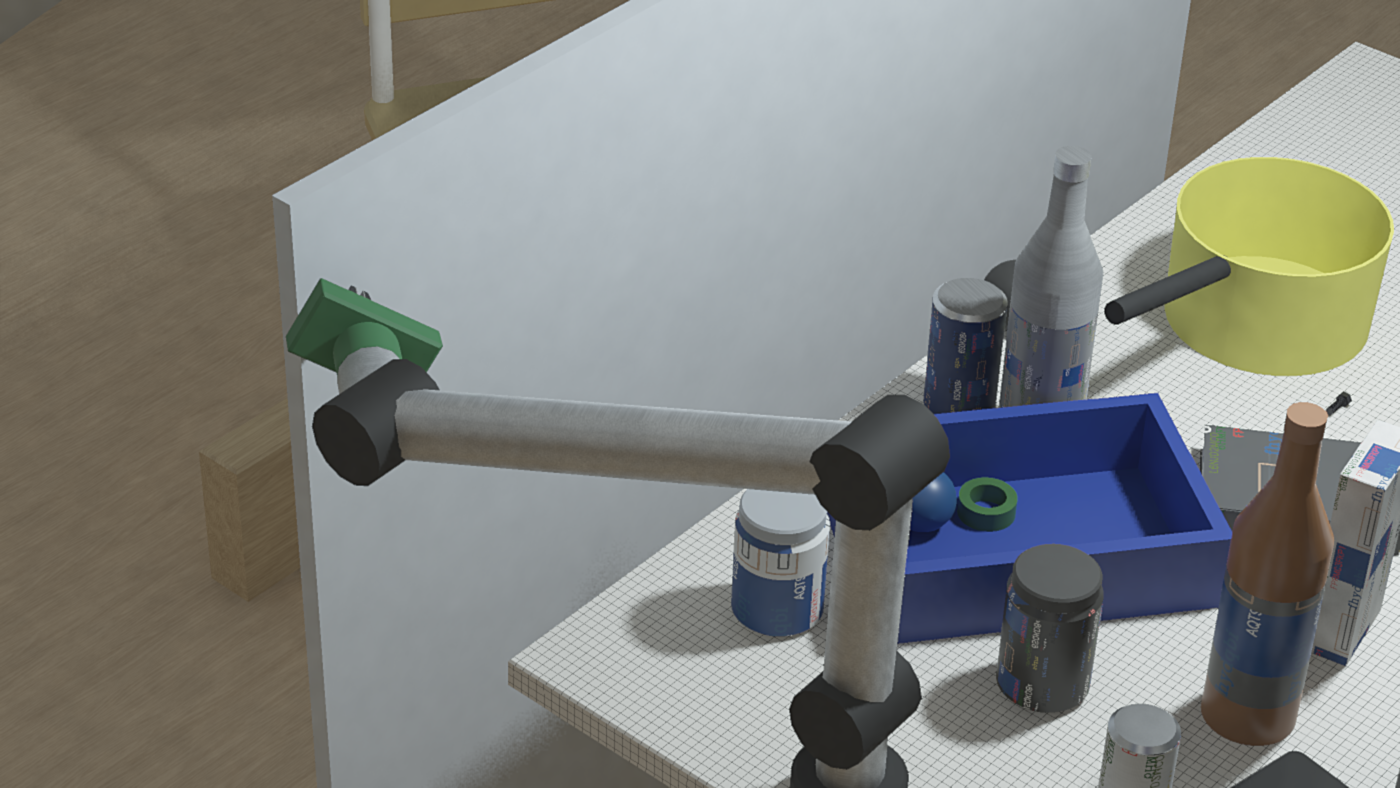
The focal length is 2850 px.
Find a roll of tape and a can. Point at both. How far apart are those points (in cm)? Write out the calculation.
Roll of tape: pixel (984, 514), depth ≈ 243.4 cm
Can: pixel (964, 346), depth ≈ 250.9 cm
Difference in the image plane ≈ 14.5 cm
Depth difference = 250.9 - 243.4 = 7.5 cm
Distance = √(difference in the image plane² + depth difference²) = √(14.5² + 7.5²) = 16.3 cm
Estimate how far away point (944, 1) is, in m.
2.841
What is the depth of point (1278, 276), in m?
2.571
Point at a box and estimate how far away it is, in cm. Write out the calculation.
Pixel: (1361, 544)
Edge pixels: (1336, 662), (1386, 423)
Apparent size = √((1386 - 1336)² + (662 - 423)²) = 244 px
Real size ≈ 20.4 cm
Depth = focal length · real size / apparent size = 2850 · 20.4 / 244 = 238.3 cm
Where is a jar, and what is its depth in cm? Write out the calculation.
Pixel: (1050, 628)
Edge pixels: (1037, 711), (1062, 545)
Apparent size = √((1062 - 1037)² + (711 - 545)²) = 168 px
Real size ≈ 13.5 cm
Depth = focal length · real size / apparent size = 2850 · 13.5 / 168 = 229.0 cm
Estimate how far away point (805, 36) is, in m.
2.669
